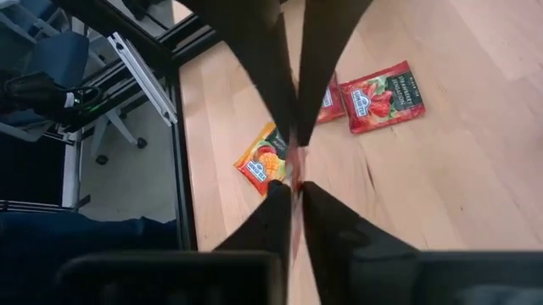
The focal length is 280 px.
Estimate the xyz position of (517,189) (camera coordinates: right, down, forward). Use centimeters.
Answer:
(20.6, 3.2, 22.7)

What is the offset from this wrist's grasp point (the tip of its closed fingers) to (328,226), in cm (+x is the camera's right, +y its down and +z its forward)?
(0.5, 0.1, -3.8)

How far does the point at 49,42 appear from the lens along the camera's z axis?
155.9 cm

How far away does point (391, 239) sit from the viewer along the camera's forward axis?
63mm

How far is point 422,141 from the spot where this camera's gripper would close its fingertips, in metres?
0.21

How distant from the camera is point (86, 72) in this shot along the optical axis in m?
2.06

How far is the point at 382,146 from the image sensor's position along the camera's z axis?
28.7cm

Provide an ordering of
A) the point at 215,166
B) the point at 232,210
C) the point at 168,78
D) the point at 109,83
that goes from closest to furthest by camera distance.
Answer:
the point at 232,210 < the point at 215,166 < the point at 168,78 < the point at 109,83

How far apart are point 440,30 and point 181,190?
14.79 inches

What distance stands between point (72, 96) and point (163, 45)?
24.5cm

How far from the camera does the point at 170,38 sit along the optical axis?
482mm

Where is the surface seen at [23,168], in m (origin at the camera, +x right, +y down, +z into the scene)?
(-1.646, 0.115, 1.813)

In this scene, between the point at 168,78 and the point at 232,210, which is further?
the point at 168,78

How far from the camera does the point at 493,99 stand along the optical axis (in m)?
0.25

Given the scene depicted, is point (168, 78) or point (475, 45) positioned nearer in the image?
point (475, 45)

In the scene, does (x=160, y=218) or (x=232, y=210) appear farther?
(x=160, y=218)

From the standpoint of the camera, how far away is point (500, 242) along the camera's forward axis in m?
0.22

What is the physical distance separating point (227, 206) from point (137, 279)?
0.33 metres

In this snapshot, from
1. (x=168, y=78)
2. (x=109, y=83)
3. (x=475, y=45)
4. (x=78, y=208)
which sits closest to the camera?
(x=475, y=45)

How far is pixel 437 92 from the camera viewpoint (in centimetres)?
27.7

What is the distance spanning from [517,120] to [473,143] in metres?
0.04

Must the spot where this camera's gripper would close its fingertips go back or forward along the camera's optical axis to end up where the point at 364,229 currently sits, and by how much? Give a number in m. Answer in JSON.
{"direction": "back", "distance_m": 0.042}

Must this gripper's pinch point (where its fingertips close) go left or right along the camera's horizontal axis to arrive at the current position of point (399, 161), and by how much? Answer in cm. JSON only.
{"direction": "right", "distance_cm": 11.9}

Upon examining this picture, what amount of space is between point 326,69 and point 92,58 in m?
2.52

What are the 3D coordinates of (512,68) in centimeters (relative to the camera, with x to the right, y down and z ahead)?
(22.5, -7.7, 25.3)

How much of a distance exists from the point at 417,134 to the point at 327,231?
245mm

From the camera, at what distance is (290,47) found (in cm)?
37.9
